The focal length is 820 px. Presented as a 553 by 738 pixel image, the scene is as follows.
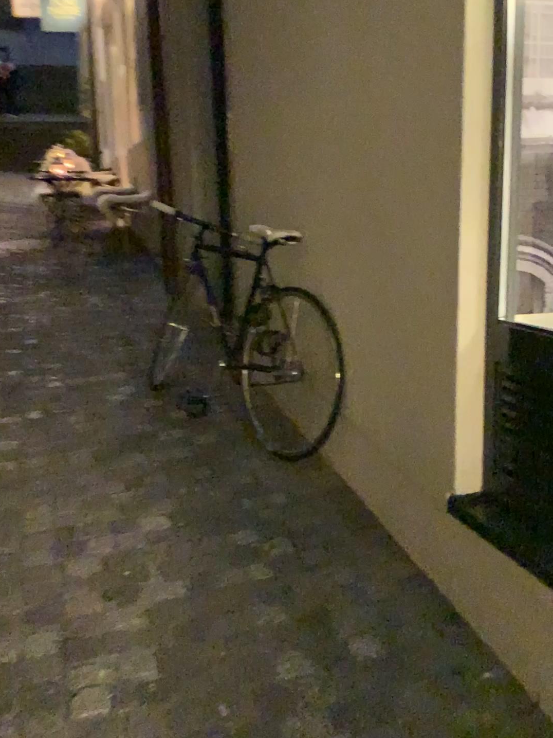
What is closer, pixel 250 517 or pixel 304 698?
pixel 304 698

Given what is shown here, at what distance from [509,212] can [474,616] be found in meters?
1.00

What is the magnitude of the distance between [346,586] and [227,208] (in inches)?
96.7

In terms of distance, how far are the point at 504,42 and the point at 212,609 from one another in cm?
163

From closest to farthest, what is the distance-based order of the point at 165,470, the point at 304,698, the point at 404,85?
the point at 304,698 → the point at 404,85 → the point at 165,470

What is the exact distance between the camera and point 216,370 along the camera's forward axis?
12.9 feet

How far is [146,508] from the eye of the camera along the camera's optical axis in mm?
2815

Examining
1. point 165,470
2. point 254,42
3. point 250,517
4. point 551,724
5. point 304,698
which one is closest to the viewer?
point 551,724

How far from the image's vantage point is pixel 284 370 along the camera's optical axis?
3.18 m

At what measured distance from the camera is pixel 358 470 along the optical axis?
2712 mm

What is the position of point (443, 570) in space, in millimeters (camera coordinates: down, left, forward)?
(534, -442, 2197)

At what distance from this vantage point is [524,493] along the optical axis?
1.91 metres

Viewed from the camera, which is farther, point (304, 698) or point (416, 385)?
point (416, 385)

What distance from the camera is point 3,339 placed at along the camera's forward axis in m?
4.86

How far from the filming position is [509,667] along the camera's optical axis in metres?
1.90

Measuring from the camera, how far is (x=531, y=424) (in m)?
1.82

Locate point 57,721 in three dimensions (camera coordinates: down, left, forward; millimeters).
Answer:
(779, 485, 1846)

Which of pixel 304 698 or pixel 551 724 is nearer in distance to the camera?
pixel 551 724

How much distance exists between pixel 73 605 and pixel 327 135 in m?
1.66

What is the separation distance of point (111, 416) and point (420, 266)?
1.94 meters

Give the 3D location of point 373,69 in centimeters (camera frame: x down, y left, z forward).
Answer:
(-86, -28, 231)

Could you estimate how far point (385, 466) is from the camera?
2.51 metres

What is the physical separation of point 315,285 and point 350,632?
1.29m
